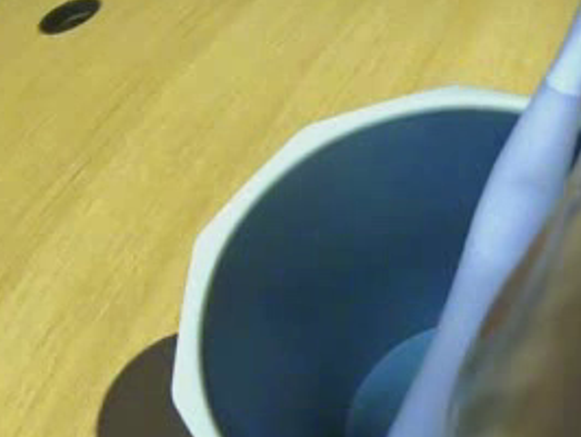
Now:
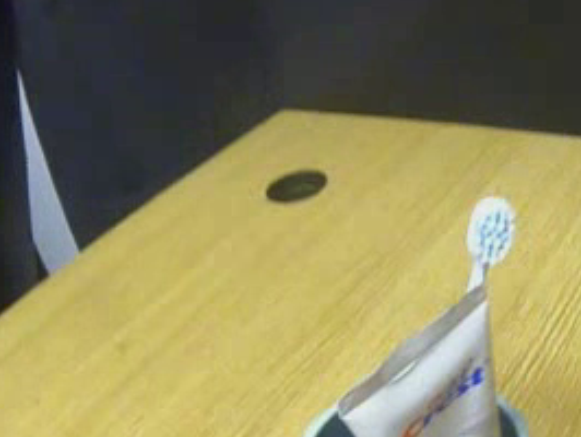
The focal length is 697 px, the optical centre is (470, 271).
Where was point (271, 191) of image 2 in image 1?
[45, 23]
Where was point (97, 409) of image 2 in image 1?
out of view
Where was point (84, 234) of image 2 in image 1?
out of view
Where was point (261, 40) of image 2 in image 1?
out of view
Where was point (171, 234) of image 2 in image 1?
out of view
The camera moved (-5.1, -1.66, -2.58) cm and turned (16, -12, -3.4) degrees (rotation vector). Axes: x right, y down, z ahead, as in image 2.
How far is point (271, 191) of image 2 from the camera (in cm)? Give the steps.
Same point in image 1: (45, 23)
Lens distortion: too large to triangulate
Depth ≈ 53.9 cm
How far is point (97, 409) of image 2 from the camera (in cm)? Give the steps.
Same point in image 1: out of view, so can't triangulate
Depth ≈ 35.3 cm
